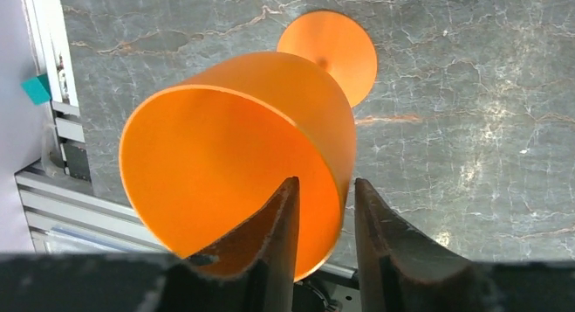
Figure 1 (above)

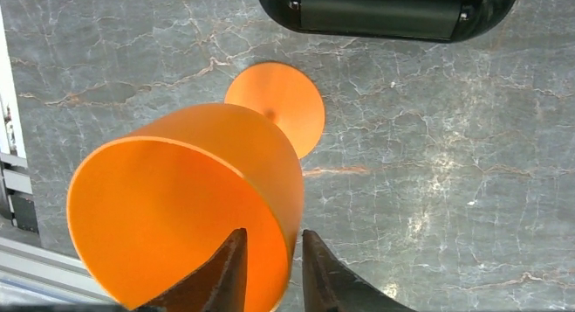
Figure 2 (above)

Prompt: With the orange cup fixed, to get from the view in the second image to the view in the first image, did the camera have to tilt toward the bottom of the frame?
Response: yes

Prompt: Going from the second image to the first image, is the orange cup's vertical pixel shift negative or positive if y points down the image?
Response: negative

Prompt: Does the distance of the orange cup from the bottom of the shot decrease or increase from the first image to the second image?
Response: decrease

